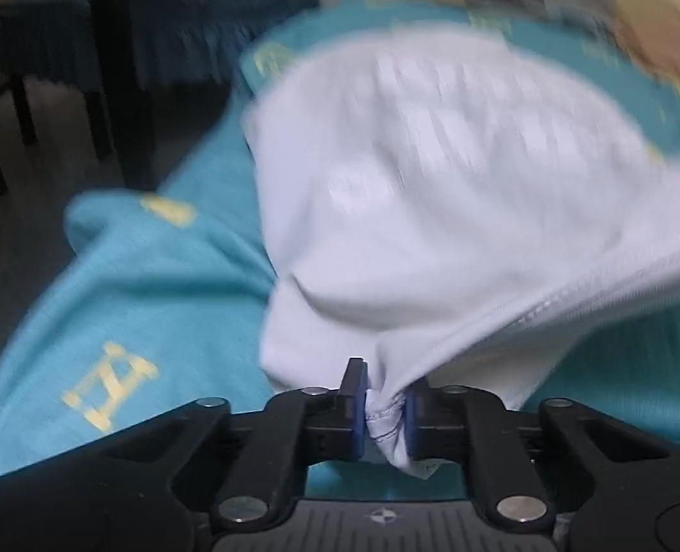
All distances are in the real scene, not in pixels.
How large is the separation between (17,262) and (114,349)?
0.783 meters

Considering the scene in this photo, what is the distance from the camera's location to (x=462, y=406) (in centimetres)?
9.7

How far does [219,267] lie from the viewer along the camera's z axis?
0.262 metres

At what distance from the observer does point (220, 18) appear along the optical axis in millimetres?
824

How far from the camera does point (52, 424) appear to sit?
204 mm

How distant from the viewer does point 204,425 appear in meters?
0.086

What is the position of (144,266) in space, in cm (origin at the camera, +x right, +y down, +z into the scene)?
(-11.4, -0.5, 26.3)

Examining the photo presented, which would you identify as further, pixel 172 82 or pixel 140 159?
pixel 172 82

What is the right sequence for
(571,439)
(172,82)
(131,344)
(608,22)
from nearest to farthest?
(571,439) → (131,344) → (608,22) → (172,82)

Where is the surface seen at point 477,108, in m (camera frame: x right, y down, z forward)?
(0.090, -0.111, 0.294)

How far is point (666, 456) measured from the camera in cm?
6.6

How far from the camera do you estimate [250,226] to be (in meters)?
0.296

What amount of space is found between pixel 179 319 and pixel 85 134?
1.136 m

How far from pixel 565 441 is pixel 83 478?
8.3 cm

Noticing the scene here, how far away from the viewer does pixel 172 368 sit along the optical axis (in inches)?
9.05

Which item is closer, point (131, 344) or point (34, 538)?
point (34, 538)

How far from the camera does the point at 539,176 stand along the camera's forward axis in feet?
0.783

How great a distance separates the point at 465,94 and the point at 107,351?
0.278m

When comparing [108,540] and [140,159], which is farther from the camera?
[140,159]

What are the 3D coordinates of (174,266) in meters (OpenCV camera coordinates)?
(-0.095, -0.005, 0.262)

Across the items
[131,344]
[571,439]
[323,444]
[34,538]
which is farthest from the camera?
[131,344]

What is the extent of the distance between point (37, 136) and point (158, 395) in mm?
1269

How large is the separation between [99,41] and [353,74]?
0.519 metres
